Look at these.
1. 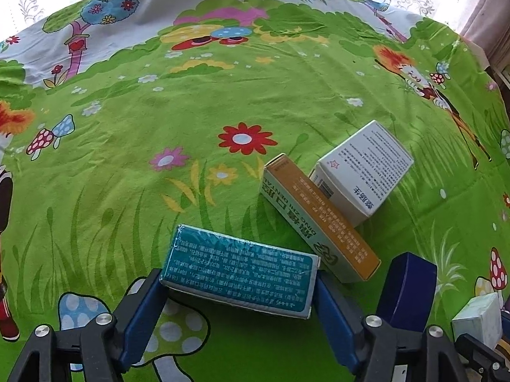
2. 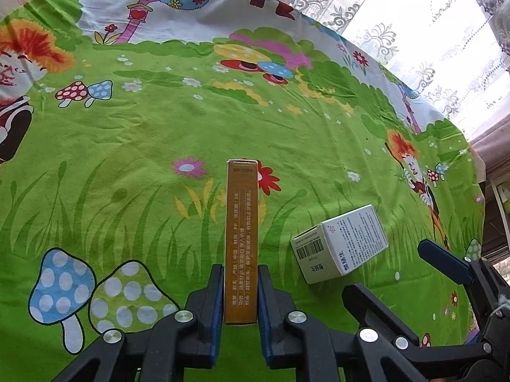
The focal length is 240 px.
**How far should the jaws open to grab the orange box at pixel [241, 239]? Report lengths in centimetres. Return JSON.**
{"value_cm": 1.5}

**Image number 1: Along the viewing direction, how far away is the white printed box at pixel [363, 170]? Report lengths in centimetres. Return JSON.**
{"value_cm": 11.3}

